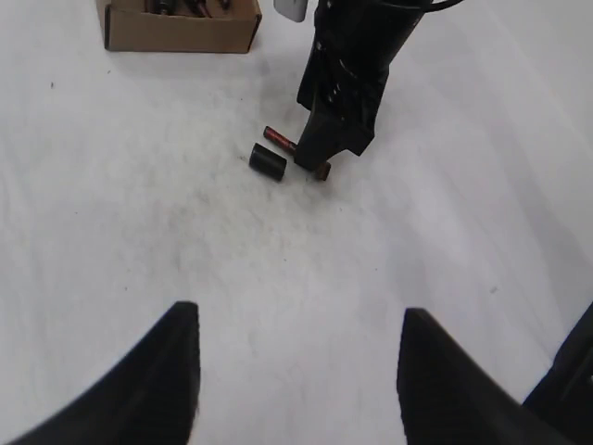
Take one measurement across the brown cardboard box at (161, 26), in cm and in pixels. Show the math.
Actual span ≈ 12.1 cm
Edges: (101, 26), (258, 26)
Span in the image = 258 - 101 = 157 px
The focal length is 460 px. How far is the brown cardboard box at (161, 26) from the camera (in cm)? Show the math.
Depth = focal length × actual span / span in the image = 460 × 12.1 / 157 = 35.5 cm
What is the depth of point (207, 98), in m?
0.38
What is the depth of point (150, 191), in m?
0.32
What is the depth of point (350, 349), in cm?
32.8
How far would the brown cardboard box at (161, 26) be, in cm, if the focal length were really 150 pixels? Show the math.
Depth = focal length × actual span / span in the image = 150 × 12.1 / 157 = 11.6 cm
